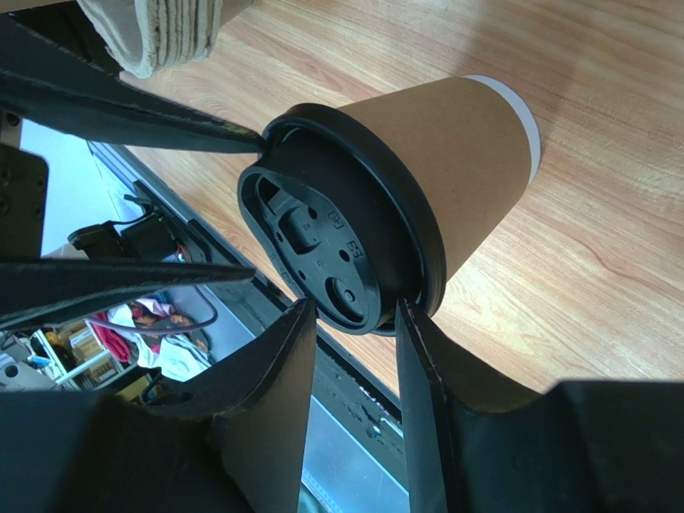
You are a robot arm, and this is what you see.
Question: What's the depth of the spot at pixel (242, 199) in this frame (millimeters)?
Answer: 167mm

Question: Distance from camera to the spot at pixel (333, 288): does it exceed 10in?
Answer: No

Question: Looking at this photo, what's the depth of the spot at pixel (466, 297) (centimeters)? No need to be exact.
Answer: 28cm

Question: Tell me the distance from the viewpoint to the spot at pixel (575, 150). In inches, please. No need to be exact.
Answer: 7in

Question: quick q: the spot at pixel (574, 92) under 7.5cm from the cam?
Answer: No

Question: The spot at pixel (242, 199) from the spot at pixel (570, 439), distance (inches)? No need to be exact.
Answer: 6in

